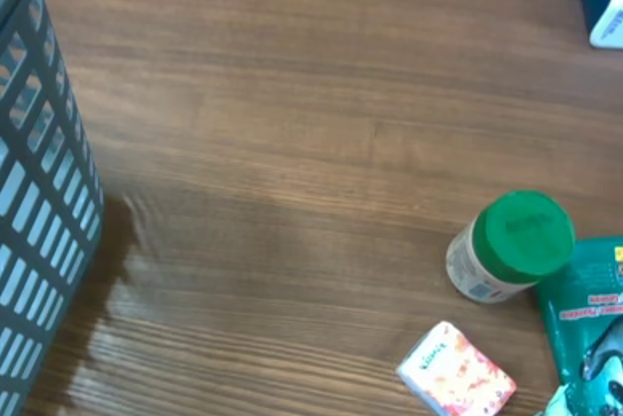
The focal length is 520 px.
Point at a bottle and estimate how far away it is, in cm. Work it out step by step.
Location: (511, 248)
Edges: (453, 284), (563, 211)
Span in pixels = √((563 - 453)² + (284 - 211)²) = 132 px
Real span ≈ 9.8 cm
Depth = focal length · real span / span in pixels = 520 · 9.8 / 132 = 38.6 cm
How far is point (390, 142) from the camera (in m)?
0.49
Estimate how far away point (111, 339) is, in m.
0.42
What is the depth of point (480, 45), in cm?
52.4
